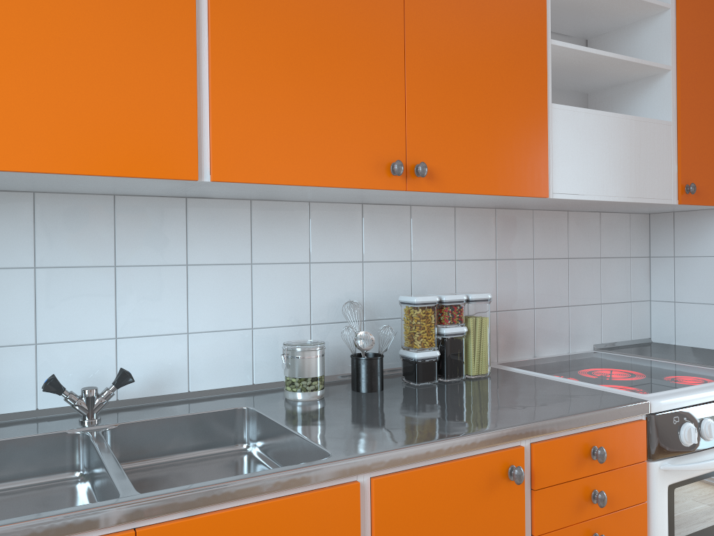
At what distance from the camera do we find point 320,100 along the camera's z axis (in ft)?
4.86

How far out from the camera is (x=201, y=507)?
1.02m

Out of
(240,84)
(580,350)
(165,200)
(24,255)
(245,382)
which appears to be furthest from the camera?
(580,350)

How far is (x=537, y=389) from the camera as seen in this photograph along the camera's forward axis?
1734mm

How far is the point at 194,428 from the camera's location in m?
1.52

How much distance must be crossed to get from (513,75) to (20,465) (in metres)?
1.61

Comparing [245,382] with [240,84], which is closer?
[240,84]

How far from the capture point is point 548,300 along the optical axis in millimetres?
2353

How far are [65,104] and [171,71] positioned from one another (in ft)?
0.75

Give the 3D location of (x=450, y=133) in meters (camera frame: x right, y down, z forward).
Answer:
(0.30, -0.34, 1.67)

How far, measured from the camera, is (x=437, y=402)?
160 cm

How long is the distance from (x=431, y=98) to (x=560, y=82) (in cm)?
90

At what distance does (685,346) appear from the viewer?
250cm

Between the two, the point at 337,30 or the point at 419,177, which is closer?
the point at 337,30

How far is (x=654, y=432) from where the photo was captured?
1598 millimetres

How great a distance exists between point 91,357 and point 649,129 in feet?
6.23

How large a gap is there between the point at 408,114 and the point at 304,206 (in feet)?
1.44

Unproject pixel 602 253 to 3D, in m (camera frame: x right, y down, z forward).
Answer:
(1.07, -0.03, 2.50)

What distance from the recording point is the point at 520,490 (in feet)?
4.50

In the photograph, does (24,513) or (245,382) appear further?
(245,382)

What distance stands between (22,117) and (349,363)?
115 centimetres

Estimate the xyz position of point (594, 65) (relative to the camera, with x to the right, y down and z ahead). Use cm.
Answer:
(87, -66, 210)

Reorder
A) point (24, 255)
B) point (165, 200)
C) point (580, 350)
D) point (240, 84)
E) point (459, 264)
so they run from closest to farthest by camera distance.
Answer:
1. point (240, 84)
2. point (24, 255)
3. point (165, 200)
4. point (459, 264)
5. point (580, 350)
